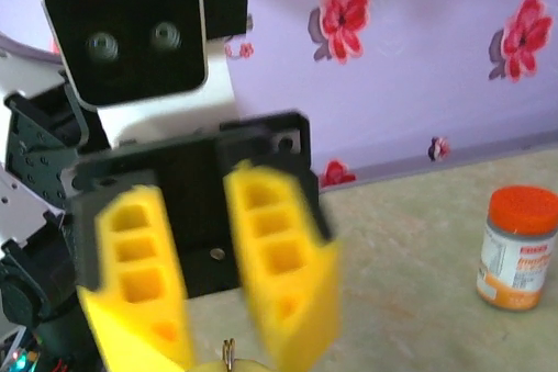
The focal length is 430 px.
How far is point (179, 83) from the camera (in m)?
0.143
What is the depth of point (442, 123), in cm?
69.4
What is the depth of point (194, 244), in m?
0.172
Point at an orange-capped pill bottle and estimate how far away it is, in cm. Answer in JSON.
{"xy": [521, 248], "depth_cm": 35.6}
